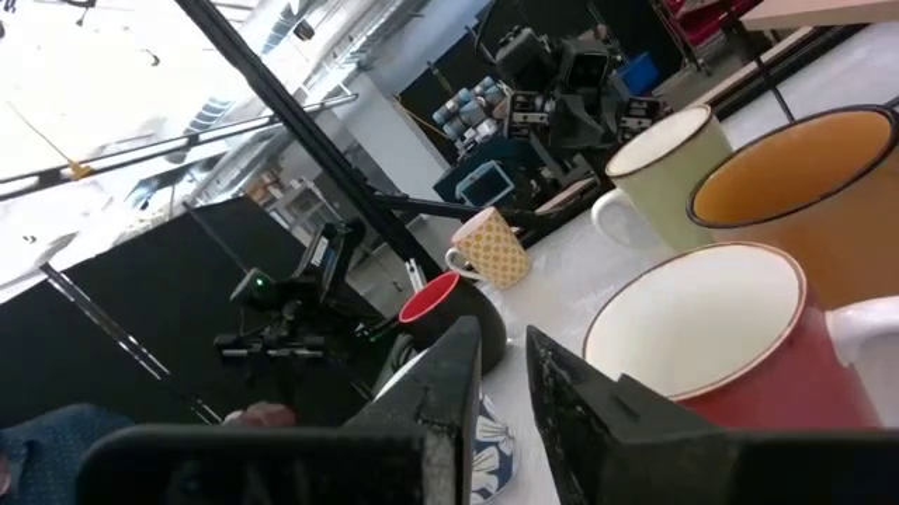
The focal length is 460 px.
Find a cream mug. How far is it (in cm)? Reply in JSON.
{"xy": [660, 166], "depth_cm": 35.1}
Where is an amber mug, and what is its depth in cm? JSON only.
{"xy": [809, 160], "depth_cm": 29.5}
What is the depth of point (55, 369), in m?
1.796
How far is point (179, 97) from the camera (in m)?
3.478
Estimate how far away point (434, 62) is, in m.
4.001
